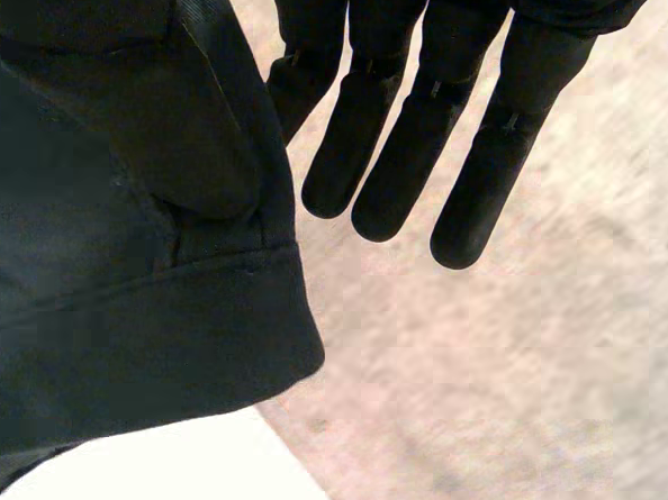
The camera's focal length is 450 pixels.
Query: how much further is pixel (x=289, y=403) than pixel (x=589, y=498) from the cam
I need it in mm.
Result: Approximately 143 mm
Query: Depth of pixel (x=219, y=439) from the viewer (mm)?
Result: Approximately 597 mm
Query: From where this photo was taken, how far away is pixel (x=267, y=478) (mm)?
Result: Approximately 605 mm
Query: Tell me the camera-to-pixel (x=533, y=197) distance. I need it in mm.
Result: Approximately 629 mm
